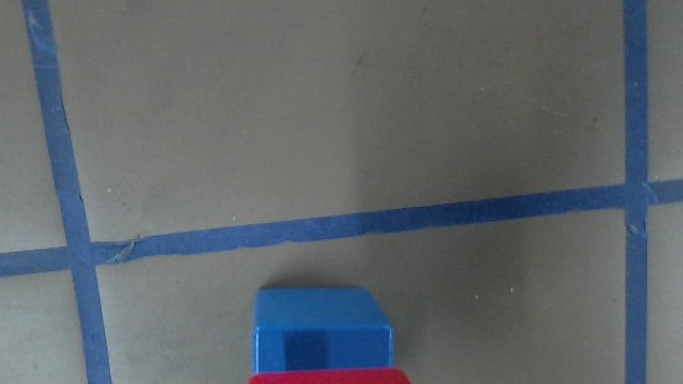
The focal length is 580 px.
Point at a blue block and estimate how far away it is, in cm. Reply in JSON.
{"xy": [307, 327], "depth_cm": 19.9}
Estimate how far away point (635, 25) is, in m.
0.23
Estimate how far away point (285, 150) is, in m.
0.24
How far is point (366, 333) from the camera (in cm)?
19.8
